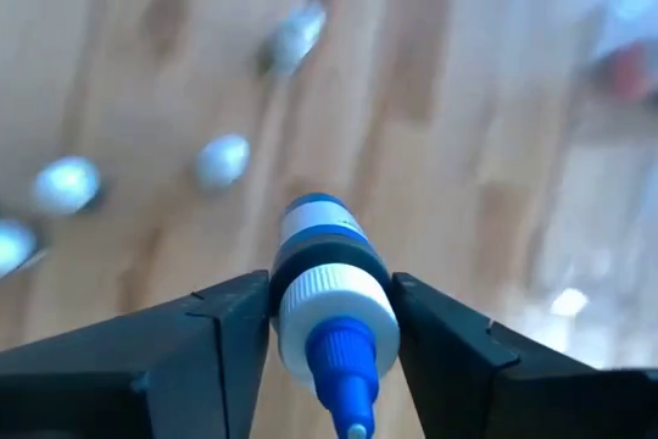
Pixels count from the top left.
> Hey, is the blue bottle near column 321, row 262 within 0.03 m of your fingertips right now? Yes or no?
yes
